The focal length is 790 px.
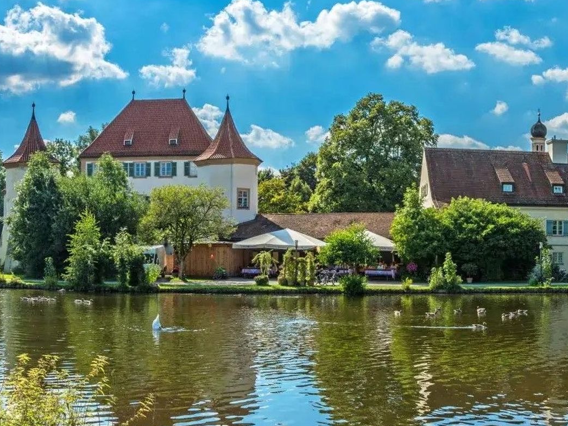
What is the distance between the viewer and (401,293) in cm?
3935

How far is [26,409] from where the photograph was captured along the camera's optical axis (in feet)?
28.2

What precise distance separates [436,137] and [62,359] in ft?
160

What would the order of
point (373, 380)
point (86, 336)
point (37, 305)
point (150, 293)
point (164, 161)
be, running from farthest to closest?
point (164, 161)
point (150, 293)
point (37, 305)
point (86, 336)
point (373, 380)

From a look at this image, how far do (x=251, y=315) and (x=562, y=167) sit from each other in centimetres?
3407

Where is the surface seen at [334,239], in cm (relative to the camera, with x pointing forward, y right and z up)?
(4391, 280, -147)

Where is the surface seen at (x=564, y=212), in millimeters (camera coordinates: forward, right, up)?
(52140, 18721, 19)

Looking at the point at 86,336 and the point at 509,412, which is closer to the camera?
the point at 509,412

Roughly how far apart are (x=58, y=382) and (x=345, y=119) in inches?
1991

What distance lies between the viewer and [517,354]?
66.8 ft

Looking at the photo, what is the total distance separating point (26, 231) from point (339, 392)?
3644 cm

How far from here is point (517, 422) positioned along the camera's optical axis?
13194mm

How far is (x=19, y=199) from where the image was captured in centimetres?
4852

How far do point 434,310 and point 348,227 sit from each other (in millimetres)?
16582

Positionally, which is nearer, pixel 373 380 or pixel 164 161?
pixel 373 380

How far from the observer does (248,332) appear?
23.9 meters

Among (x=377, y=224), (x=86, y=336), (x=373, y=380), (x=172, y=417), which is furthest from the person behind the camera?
(x=377, y=224)

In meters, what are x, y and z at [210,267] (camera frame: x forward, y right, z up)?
(47.78, -4.44, -3.27)

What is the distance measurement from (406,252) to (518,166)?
14573 mm

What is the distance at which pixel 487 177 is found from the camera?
5365 cm

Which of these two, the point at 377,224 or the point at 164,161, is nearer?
the point at 377,224

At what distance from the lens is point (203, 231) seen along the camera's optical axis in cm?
4495

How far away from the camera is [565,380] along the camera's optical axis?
16.8m
